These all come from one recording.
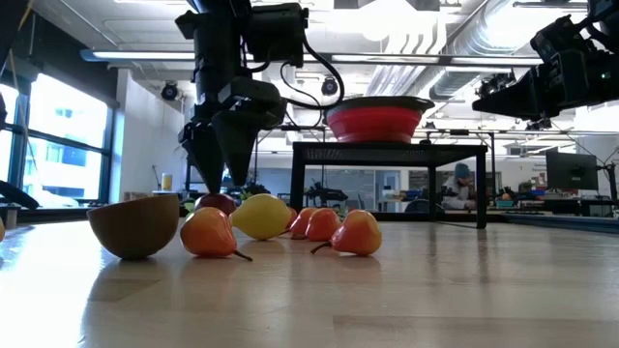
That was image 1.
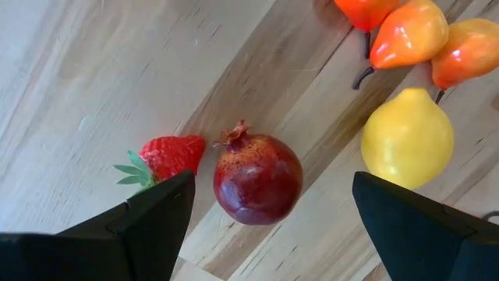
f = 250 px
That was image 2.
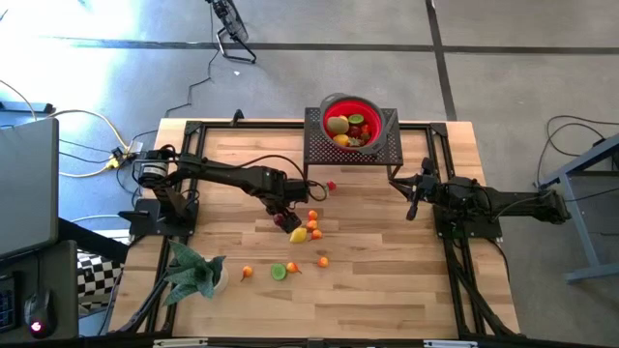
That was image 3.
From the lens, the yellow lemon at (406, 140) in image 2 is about 12 cm away.
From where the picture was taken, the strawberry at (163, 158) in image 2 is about 13 cm away.
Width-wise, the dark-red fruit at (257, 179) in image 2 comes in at 4 cm.
